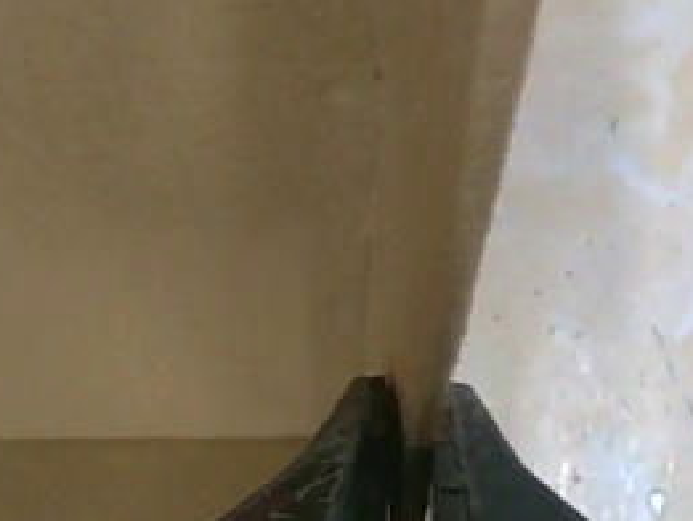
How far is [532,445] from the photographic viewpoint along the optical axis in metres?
0.225

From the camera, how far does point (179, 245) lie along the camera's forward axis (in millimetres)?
214

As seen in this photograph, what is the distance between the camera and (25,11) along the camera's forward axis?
0.688 ft

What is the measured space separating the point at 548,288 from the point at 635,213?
26 millimetres

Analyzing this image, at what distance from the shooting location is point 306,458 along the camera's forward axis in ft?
0.366

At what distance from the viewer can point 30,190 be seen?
0.211m

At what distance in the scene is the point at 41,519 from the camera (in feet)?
0.660

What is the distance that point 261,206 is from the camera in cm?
21.6

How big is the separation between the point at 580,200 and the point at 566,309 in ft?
0.079

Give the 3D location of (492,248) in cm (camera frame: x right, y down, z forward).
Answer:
(3.2, -0.3, 22.6)

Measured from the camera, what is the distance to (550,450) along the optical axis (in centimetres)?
22.5

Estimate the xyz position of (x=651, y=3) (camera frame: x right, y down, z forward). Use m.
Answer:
(0.069, -0.057, 0.229)

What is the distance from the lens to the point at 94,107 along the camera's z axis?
212mm

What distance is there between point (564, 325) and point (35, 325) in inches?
4.35

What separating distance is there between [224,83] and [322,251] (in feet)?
0.129

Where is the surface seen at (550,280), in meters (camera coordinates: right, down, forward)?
(0.045, 0.004, 0.226)

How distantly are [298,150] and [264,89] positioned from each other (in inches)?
0.56
